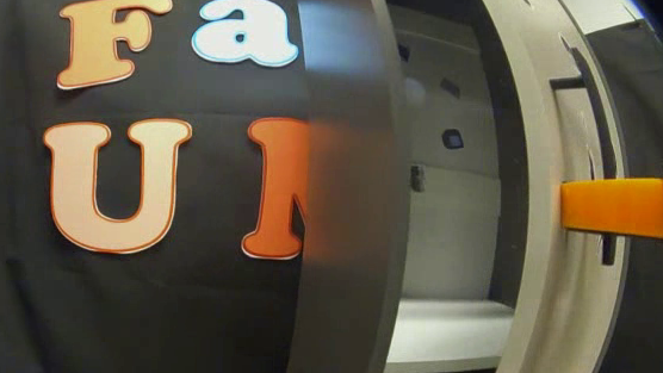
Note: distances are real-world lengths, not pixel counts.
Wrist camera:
The direct distance between point (336,10) and point (167,37) works out to 20.5in.
As the crow flies, point (37,274) to point (51,306) is 3.7in.
Point (37,274) is at a depth of 25.8in.
The distance between the lens and point (425,321) is 18.6in.
The camera sees point (197,150) at a depth of 30.2in.
The camera sees point (167,37) at a depth of 31.2in.
The range from the camera to point (228,66) is 32.1in.
In this image, the depth of point (51,306) is roughly 25.8in.
